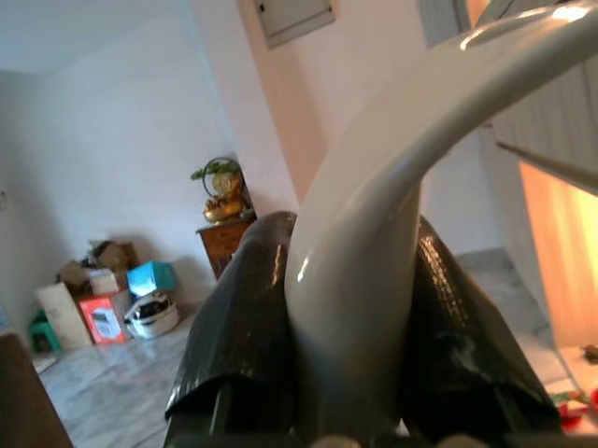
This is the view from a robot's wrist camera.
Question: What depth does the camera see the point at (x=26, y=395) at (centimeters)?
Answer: 83.1

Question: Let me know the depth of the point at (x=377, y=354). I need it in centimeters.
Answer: 6.0

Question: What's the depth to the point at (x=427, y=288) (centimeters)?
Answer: 6.3

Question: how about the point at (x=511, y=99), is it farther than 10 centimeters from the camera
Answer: No

